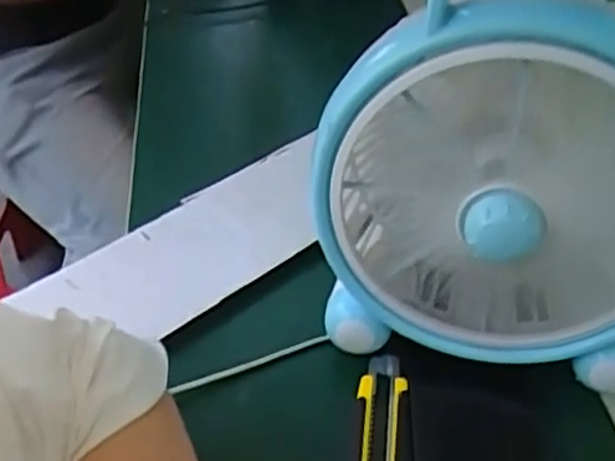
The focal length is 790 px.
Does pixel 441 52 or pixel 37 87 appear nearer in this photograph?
pixel 441 52

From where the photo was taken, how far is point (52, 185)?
1081 millimetres

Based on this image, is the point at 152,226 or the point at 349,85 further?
the point at 152,226

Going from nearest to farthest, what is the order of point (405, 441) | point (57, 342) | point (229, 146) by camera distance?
point (57, 342)
point (405, 441)
point (229, 146)

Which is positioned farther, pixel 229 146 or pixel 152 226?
pixel 229 146

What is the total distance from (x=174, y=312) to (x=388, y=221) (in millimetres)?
184

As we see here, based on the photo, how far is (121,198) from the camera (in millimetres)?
1076

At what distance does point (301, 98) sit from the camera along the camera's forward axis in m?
1.06

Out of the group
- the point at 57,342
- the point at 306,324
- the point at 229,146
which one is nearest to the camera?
the point at 57,342

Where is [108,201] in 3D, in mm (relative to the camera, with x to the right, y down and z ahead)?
(-273, -39, 1077)

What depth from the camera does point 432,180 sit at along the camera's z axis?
0.50m

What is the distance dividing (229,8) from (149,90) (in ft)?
0.92

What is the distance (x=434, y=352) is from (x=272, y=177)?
0.21 meters

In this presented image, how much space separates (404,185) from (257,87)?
0.58m

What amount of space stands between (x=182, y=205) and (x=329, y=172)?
215 mm

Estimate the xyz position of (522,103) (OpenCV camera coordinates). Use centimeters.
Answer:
(11.2, -6.6, 41.0)

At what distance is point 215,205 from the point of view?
61.0cm

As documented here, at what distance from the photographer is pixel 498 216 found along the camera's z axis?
39.0cm

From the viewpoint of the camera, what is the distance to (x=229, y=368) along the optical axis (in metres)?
0.49

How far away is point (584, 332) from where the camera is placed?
17.67 inches

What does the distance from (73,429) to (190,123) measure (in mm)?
897

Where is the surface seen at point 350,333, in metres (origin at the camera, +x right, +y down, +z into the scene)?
(0.026, 0.063, 0.479)

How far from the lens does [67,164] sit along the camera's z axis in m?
1.07
